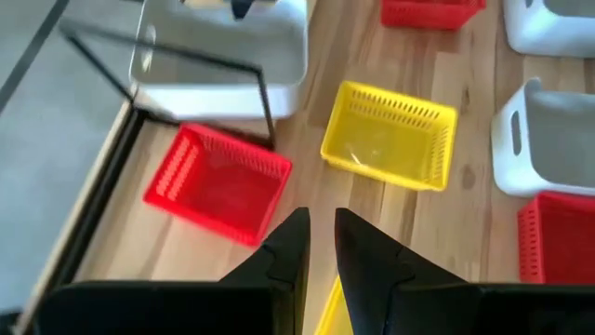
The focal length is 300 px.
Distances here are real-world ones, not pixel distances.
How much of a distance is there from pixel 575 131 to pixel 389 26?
31.2 centimetres

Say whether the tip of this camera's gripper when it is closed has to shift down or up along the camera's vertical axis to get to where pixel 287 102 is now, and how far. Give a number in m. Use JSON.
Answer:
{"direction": "up", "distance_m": 0.095}

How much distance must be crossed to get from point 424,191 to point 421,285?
1.243 ft

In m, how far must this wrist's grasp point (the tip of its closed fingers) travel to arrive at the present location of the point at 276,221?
0.296

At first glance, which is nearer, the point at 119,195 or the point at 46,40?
the point at 119,195

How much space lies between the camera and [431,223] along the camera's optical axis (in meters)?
0.393

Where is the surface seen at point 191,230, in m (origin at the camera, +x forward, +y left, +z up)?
(0.397, 0.142, -0.079)

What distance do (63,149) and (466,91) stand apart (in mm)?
1602

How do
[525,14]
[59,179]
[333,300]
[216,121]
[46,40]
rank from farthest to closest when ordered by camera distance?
[46,40] > [59,179] > [525,14] > [216,121] > [333,300]

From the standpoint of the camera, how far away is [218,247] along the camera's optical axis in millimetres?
389

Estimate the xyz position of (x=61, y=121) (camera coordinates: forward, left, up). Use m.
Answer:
(1.400, 1.119, 0.230)

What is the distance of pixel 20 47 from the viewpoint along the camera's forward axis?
5.082 feet

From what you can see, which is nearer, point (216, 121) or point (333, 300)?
point (333, 300)

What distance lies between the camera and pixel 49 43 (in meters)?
1.554

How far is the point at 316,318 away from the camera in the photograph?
0.362m

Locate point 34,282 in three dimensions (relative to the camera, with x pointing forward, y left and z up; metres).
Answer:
(1.169, 1.039, -0.440)

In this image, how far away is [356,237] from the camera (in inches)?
3.15

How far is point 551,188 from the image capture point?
0.333 m

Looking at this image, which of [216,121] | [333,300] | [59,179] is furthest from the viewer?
[59,179]

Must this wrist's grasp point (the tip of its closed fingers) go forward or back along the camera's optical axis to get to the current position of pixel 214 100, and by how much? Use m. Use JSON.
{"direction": "forward", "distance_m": 0.232}

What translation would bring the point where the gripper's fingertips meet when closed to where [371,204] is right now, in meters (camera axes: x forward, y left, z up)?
(0.293, -0.086, -0.026)

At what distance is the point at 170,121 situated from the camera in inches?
17.33

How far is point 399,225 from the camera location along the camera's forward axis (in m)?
0.393

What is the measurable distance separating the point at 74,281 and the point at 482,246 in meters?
0.524

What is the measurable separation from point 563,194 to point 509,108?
4.75 inches

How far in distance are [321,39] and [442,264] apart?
0.378 metres

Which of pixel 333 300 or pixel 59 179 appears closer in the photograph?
pixel 333 300
